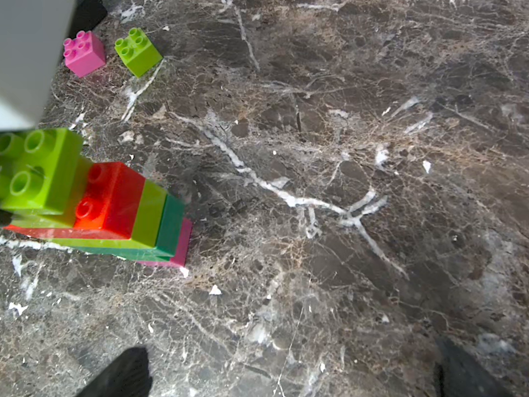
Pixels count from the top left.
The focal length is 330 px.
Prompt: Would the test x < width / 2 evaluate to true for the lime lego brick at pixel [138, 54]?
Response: yes

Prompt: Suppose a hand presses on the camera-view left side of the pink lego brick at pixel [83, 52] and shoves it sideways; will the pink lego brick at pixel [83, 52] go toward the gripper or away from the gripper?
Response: toward the gripper

